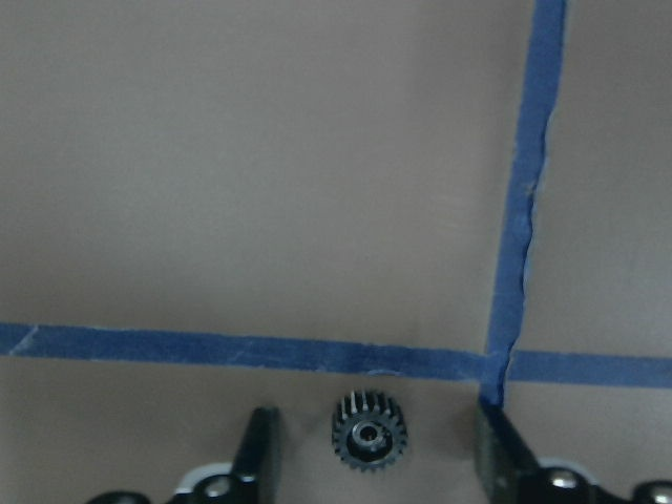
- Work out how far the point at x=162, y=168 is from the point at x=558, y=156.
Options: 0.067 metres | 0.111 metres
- 0.111 metres
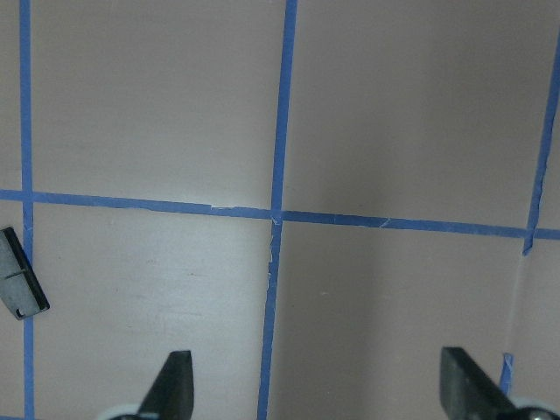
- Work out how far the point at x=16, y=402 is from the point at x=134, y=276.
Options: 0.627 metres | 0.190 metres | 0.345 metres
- 0.190 metres
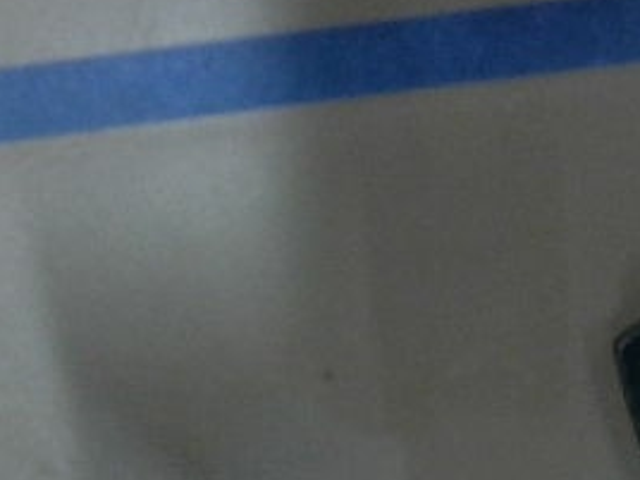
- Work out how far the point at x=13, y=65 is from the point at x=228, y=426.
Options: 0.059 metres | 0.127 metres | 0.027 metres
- 0.059 metres
